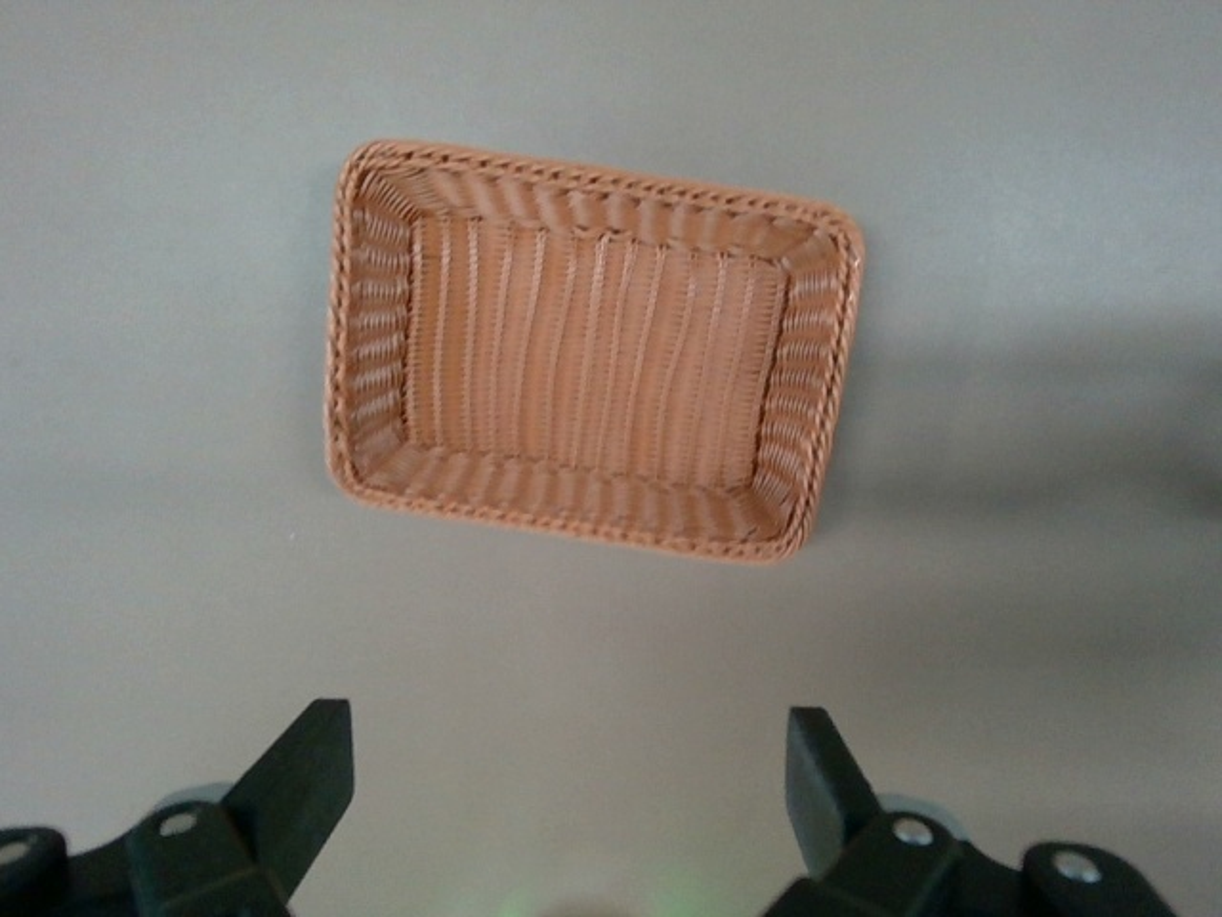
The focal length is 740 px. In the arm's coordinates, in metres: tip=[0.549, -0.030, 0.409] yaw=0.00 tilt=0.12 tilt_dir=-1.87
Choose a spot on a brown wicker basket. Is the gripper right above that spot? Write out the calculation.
Brown wicker basket: pixel (594, 176)
Going straight down, the gripper lands at: (622, 441)
Gap right in the picture ≈ -0.013 m
Gap up in the picture ≈ 0.180 m
Picture right, in the arm's axes = (cos(yaw), sin(yaw)) = (cos(0.00), sin(0.00)) = (1.000, 0.000)
Picture up, in the arm's axes = (-sin(yaw), cos(yaw)) = (0.000, 1.000)
Move = gap right * picture right + gap up * picture up = -0.013 * (1.000, 0.000) + 0.180 * (0.000, 1.000) = (-0.013, 0.180) m
Goal = tip + move = (0.549, -0.030) + (-0.013, 0.180) = (0.536, 0.150) m
Distance to move = sqrt((-0.013)^2 + 0.180^2) = 0.180 m
Lined up (within 0.02 m)? 0.180 >= 0.02, so no
